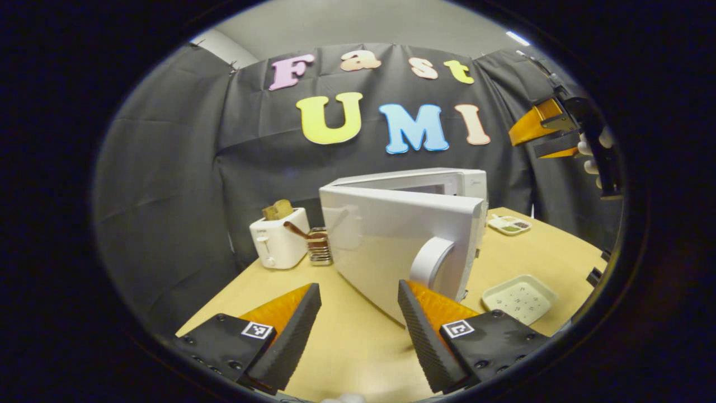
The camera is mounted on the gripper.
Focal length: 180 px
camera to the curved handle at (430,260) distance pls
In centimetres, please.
13.5cm
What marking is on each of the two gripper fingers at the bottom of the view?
Each has a small square black-and-white tag printed on it.
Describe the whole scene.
A two-fingered gripper reaches over a light wooden-coloured table holding a white microwave-like appliance with its door ajar, a white toaster and a couple of shallow dishes. Behind the table hangs a dark cloth with large colourful letters on it. The view is through a round fisheye lens, with black around the edges.
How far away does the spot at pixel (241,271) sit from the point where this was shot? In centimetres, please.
77.8cm
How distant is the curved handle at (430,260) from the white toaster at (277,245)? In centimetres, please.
47.1cm
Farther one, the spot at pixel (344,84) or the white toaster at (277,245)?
the spot at pixel (344,84)
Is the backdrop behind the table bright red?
No, it's black.
